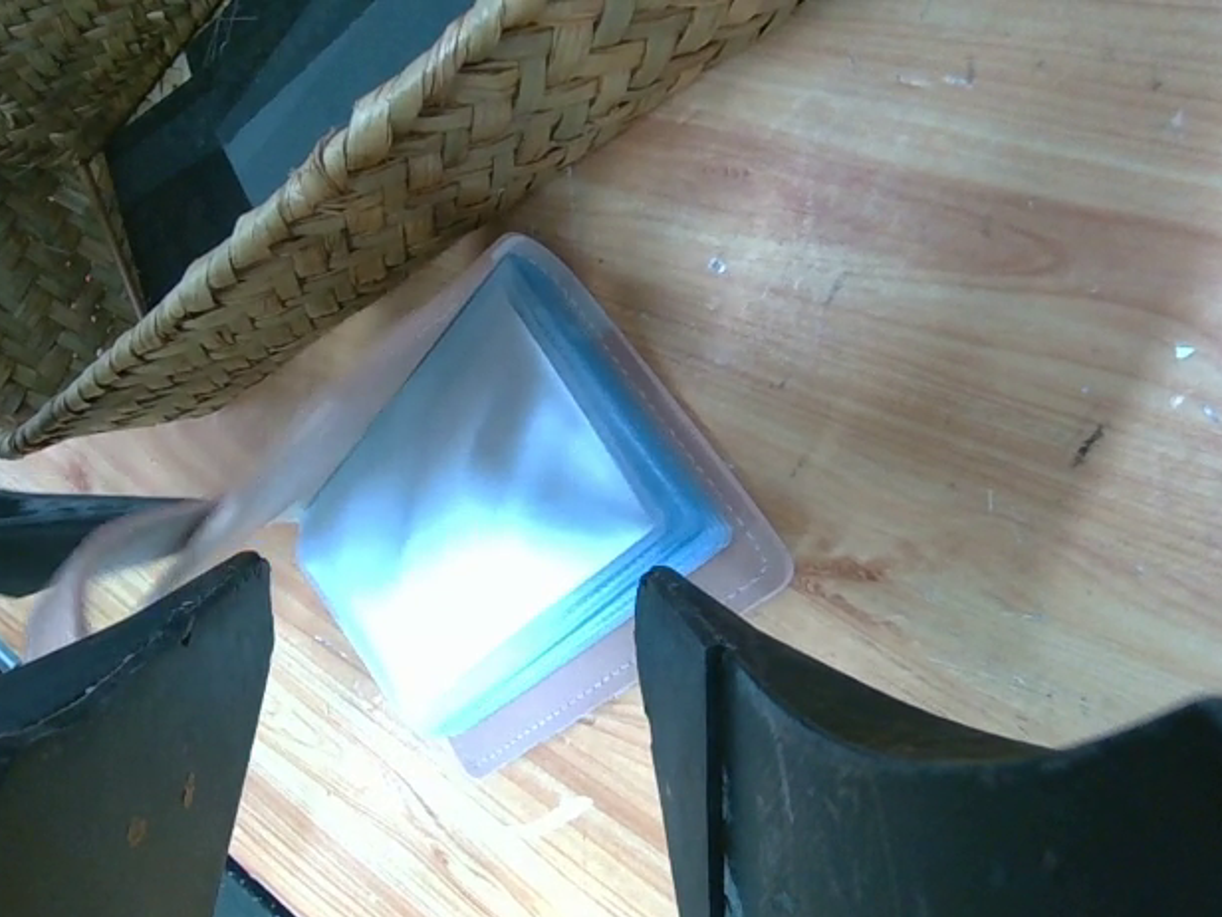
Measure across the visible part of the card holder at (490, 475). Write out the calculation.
True size: about 10.1 cm
Opposite edges: (286, 434), (518, 754)
Apparent size = sqrt((518 - 286)^2 + (754 - 434)^2) = 395 px
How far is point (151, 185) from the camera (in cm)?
23.1
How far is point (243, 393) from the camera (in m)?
0.242
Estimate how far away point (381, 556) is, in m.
0.204
